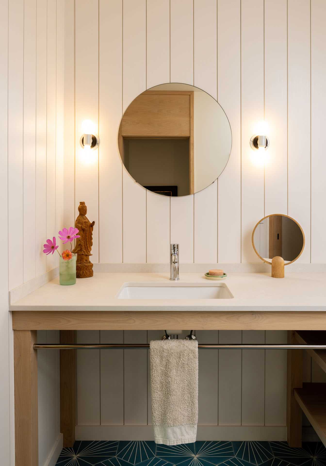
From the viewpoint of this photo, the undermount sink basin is 6 feet away.
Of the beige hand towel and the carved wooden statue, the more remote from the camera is the carved wooden statue.
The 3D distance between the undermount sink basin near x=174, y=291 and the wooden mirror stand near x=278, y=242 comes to 2 feet.
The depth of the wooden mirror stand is 7 feet.
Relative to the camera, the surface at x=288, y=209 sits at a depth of 7 feet.
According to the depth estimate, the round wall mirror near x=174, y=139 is 7 feet from the camera.
